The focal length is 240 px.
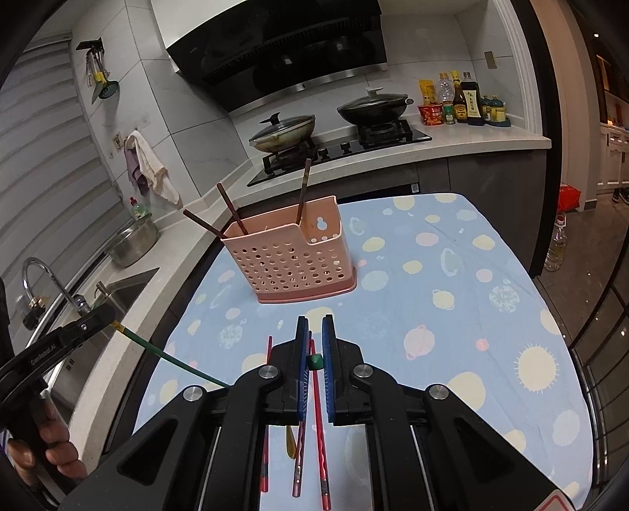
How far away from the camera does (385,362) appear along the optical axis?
279 mm

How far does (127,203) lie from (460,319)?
135.2 centimetres

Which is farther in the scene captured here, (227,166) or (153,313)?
(227,166)

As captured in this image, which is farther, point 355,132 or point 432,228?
point 355,132

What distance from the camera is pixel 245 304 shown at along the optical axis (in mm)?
456

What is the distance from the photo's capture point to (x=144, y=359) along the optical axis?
0.397m

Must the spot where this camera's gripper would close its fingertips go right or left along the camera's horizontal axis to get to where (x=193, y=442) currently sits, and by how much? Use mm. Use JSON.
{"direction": "left", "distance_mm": 32}

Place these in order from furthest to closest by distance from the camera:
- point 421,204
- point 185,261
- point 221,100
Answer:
point 221,100
point 185,261
point 421,204

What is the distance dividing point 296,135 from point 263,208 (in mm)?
351

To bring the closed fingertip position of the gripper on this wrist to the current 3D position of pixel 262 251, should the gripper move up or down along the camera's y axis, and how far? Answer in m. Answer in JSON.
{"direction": "up", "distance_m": 0.056}

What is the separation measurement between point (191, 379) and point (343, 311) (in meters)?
0.283

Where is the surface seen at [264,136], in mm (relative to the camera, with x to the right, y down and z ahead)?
(-215, -534, 907)

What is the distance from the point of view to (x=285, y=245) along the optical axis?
35.1cm

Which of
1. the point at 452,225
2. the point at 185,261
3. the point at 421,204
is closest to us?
the point at 452,225

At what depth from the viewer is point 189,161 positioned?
2.740 ft

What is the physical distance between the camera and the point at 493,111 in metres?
0.727

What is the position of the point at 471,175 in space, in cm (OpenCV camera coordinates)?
(56.8, -32.3, 71.7)

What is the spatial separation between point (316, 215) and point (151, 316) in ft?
1.391

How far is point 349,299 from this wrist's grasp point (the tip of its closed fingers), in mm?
261

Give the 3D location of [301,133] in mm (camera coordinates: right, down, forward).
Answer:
(-61, -556, 934)

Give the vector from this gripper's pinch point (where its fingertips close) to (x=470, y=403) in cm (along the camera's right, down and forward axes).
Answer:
(17.0, 11.7, 6.7)

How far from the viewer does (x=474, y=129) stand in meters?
0.768

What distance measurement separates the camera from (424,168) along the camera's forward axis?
2.417ft

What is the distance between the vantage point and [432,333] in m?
0.287

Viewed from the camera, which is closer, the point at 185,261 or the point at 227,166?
the point at 185,261

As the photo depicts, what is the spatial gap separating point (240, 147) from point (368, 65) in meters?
0.850

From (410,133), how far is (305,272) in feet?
2.697
